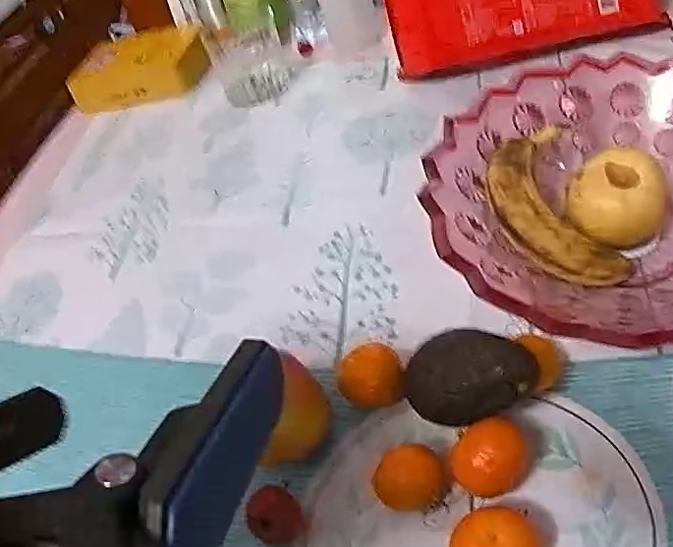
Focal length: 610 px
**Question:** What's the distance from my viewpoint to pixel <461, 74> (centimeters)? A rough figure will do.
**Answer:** 57

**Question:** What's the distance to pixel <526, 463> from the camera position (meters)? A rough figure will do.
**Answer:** 0.29

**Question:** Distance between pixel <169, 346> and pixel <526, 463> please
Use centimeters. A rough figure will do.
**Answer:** 28

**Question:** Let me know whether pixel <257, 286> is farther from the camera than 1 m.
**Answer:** no

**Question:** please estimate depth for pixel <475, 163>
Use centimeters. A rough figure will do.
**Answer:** 42

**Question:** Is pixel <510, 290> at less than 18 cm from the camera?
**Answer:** no

